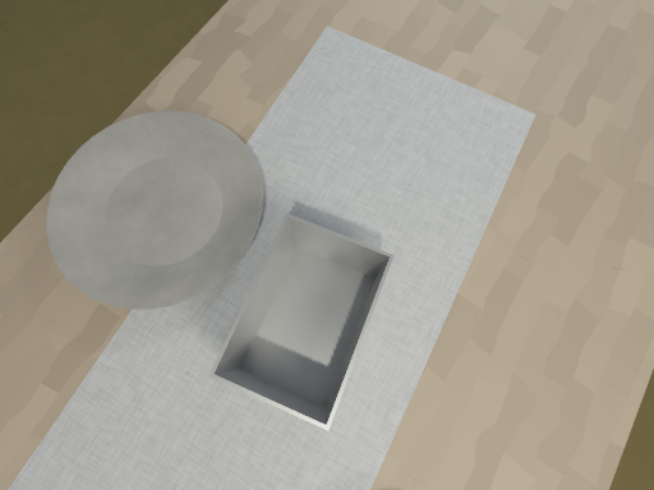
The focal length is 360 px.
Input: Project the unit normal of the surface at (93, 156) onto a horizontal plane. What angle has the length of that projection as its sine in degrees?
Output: 27 degrees
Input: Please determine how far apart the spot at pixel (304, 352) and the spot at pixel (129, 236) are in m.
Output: 0.21 metres
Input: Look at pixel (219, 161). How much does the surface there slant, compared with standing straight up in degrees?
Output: 66 degrees
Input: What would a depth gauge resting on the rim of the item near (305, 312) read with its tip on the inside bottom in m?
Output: 0.08 metres
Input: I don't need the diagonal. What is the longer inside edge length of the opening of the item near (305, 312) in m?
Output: 0.13 metres
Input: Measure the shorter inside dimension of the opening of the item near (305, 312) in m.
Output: 0.08 metres
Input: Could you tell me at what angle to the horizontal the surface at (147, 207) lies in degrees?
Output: 0 degrees
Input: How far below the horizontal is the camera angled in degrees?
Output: 73 degrees
